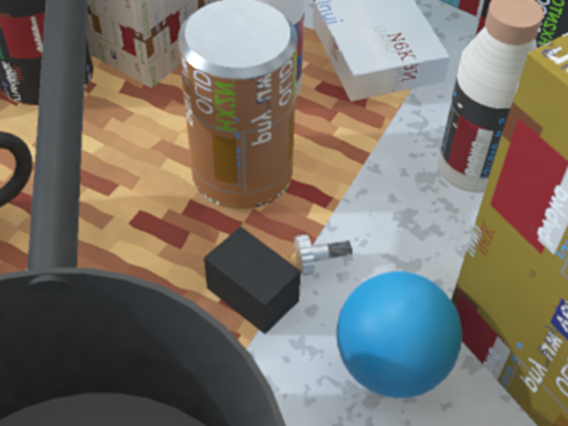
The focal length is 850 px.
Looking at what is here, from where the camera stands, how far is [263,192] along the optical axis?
0.532 m

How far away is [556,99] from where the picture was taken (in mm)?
329

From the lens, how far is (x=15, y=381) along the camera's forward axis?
17.17 inches

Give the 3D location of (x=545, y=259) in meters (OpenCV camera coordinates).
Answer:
(0.119, 0.021, 0.383)

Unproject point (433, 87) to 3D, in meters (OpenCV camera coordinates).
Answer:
(0.110, -0.093, 0.618)

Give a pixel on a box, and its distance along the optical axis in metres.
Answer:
[378, 42], 0.608 metres

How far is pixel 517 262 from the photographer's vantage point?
404 mm

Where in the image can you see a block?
[253,279]

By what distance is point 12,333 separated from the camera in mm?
406

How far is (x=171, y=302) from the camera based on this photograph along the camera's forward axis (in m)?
0.373

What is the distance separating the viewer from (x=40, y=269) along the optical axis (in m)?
0.378

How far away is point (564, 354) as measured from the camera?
1.328 ft
